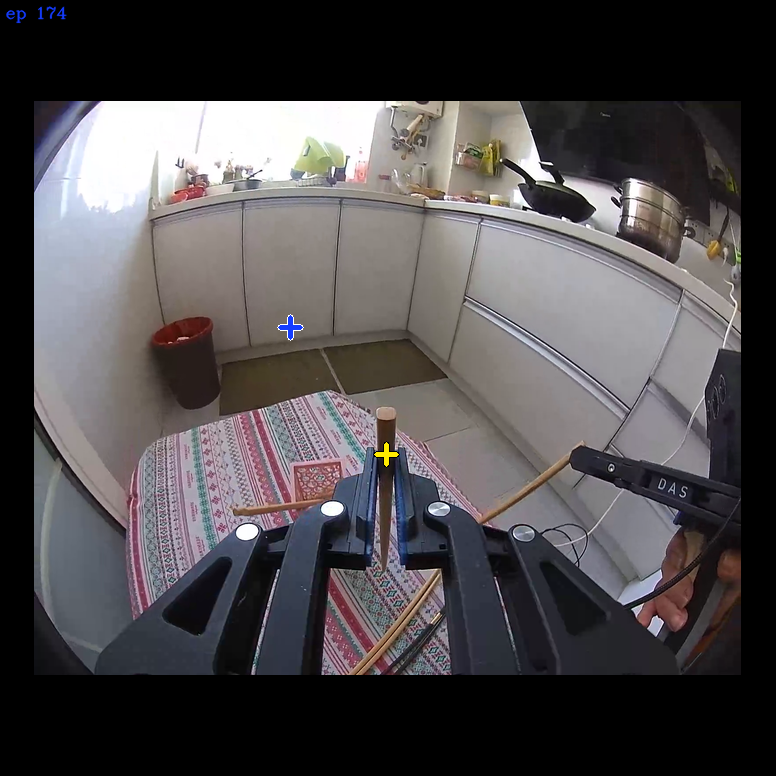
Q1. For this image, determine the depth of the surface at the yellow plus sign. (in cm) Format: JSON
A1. {"answer_cm": 11}

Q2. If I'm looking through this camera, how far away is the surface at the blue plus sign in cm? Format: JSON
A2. {"answer_cm": 118}

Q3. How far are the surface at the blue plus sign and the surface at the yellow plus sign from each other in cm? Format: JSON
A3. {"answer_cm": 120}

